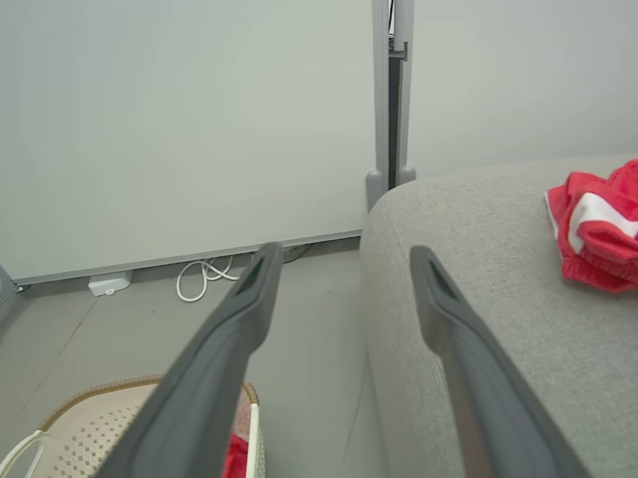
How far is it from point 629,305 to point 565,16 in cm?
64.6

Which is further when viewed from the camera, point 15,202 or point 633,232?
point 15,202

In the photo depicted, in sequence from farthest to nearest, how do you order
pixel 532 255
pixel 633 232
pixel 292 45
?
pixel 292 45
pixel 532 255
pixel 633 232

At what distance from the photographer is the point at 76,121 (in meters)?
0.640

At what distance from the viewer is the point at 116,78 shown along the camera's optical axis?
0.603m

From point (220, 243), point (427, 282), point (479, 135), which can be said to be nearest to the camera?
point (427, 282)

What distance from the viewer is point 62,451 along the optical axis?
1.441 feet

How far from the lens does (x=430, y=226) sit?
35.0cm

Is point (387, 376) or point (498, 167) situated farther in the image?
point (498, 167)

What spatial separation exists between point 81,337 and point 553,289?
2.974ft

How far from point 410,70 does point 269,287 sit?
660 millimetres

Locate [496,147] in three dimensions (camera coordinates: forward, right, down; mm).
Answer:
(720, 413, -214)

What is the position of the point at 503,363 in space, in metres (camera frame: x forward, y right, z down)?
(0.063, 0.038, 0.026)

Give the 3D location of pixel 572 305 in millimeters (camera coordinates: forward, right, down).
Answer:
(222, 188, 50)

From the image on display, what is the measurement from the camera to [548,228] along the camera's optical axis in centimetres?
29.5

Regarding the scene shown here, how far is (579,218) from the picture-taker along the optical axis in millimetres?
213

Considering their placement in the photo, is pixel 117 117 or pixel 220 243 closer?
pixel 117 117

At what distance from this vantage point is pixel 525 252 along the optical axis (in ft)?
0.905

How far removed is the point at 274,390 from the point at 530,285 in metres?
0.488

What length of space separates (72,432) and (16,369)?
15.55 inches

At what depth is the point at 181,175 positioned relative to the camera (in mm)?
718

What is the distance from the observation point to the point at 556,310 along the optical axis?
0.732ft

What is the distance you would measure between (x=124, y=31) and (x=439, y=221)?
24.01 inches
